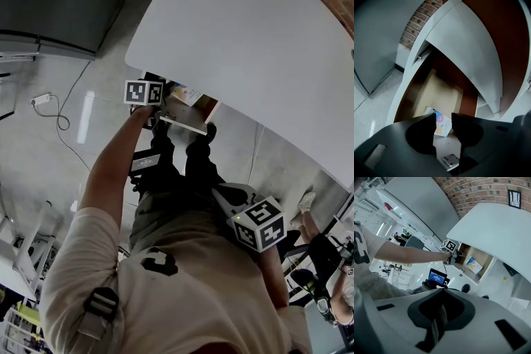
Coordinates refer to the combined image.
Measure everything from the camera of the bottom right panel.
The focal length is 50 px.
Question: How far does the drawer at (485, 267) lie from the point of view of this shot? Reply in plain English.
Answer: About 15.0 inches from the camera.

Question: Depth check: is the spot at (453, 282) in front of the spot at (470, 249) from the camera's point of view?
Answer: no

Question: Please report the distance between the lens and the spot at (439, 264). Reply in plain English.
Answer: The spot at (439, 264) sits about 54.8 inches away.

